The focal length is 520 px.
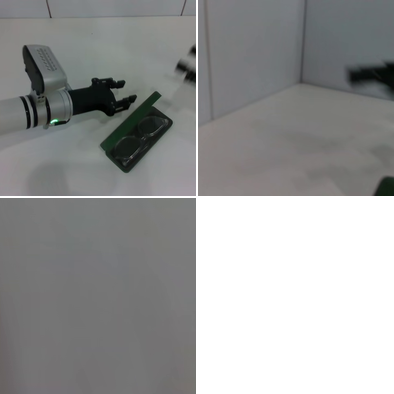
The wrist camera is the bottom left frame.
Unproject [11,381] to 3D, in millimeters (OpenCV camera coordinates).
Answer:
(-127, 126, 753)

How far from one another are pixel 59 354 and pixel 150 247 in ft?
0.67

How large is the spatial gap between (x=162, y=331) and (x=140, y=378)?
2.62 inches

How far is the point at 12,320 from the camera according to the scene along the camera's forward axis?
2.381ft

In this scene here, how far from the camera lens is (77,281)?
622 millimetres

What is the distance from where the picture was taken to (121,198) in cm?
55.7

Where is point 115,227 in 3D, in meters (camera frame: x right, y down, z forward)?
(0.018, -0.074, 0.568)

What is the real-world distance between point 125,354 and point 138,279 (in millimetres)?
89

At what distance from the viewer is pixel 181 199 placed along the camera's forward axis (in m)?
0.51

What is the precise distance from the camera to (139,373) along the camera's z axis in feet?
1.90

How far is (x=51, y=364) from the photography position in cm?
67.8

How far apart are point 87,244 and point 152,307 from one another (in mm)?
111

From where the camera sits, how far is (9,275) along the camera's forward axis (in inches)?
28.11

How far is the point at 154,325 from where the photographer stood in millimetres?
554

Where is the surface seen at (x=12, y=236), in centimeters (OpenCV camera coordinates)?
(-11.5, -7.9, 69.8)

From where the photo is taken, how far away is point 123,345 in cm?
58.5

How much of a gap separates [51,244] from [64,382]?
17.9 cm
